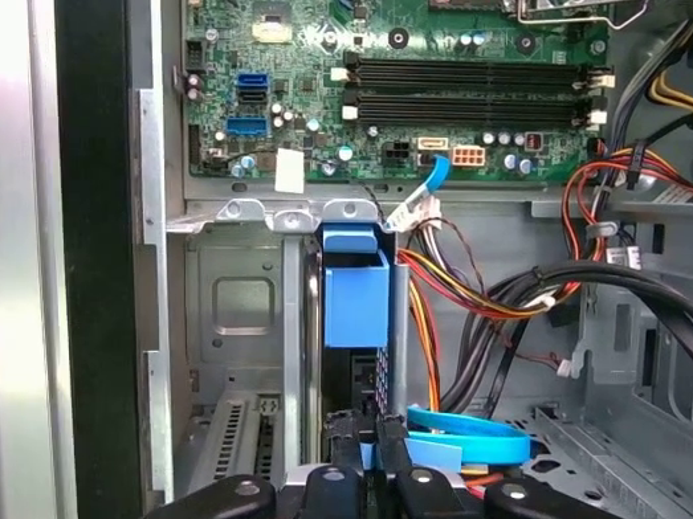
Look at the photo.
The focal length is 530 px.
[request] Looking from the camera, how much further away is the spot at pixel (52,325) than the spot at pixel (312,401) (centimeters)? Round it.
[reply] Roughly 14 cm
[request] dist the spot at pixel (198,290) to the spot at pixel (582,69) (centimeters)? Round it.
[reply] Roughly 27 cm
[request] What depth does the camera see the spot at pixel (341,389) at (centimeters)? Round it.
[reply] Roughly 18 cm
